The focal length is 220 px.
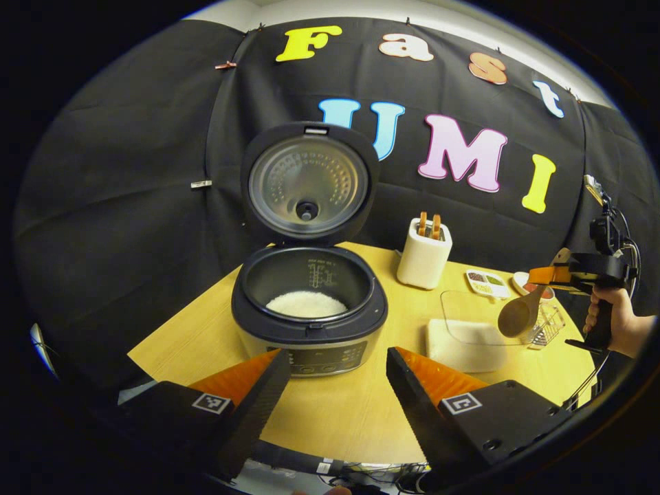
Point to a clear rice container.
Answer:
(473, 330)

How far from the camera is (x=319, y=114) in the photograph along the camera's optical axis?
726 mm

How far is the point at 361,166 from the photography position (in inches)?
13.23

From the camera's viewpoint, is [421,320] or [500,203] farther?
[500,203]

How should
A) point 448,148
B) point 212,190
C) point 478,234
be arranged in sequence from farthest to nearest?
point 212,190
point 478,234
point 448,148

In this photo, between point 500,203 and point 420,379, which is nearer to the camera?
point 420,379

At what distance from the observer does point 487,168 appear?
2.109ft

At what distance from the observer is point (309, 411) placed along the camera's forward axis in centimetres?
23.8

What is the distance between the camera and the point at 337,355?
25.0 cm

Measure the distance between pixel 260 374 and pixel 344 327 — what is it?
0.533 ft

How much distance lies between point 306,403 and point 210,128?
3.709ft

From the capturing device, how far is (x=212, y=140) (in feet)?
2.546

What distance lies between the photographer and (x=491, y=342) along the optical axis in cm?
34.1

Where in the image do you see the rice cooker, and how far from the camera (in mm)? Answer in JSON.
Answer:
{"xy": [309, 323], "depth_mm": 249}

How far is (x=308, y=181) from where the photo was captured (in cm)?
36.1

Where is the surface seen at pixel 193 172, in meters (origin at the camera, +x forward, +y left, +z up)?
(0.762, 0.589, 0.364)

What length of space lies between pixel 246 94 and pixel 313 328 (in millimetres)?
1075

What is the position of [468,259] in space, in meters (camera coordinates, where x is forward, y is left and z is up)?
(0.796, -0.584, -0.056)

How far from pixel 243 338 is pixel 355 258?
257mm

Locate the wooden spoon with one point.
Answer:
(520, 315)
